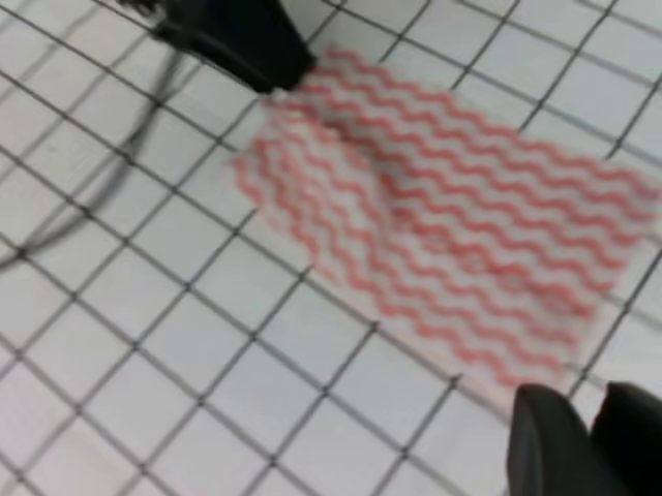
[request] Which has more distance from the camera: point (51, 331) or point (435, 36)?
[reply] Point (435, 36) lies farther out.
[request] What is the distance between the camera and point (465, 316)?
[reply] About 32.2cm from the camera.
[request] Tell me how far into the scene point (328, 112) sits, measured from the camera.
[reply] It's 37.3cm away.
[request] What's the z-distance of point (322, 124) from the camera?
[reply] About 36.8cm from the camera.
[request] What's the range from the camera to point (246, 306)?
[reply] That's 33.7cm.
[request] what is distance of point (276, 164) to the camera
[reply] Around 36.3cm.
